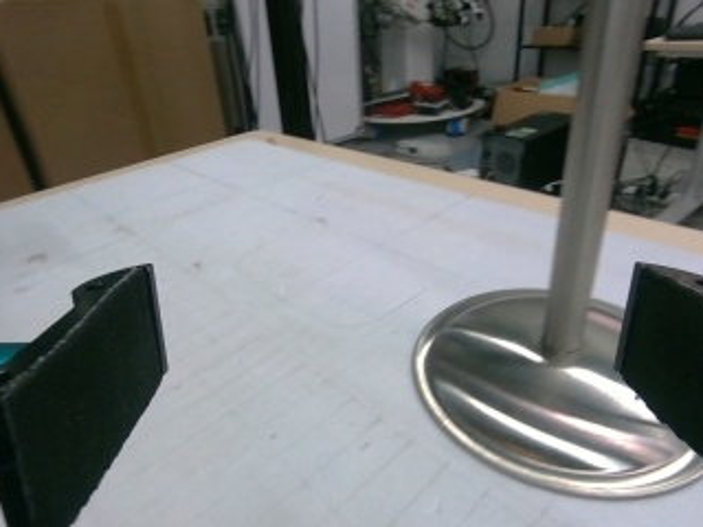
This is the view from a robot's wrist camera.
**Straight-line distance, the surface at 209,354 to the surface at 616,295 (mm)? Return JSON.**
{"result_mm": 246}

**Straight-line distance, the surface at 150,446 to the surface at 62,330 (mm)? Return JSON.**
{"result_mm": 184}

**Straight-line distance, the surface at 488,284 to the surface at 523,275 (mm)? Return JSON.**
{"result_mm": 26}

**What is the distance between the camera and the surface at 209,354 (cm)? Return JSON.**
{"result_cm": 27.9}

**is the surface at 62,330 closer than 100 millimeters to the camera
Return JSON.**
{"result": true}

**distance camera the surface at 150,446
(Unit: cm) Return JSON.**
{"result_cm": 22.1}

